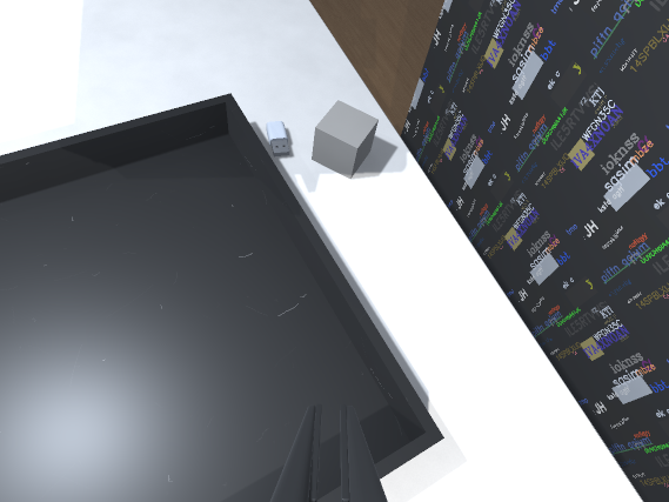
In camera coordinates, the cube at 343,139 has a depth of 35 cm.
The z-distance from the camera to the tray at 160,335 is 29 cm.
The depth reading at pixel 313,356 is 30 cm.
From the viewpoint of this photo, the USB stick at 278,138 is 37 cm away.
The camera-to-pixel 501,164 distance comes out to 71 cm.
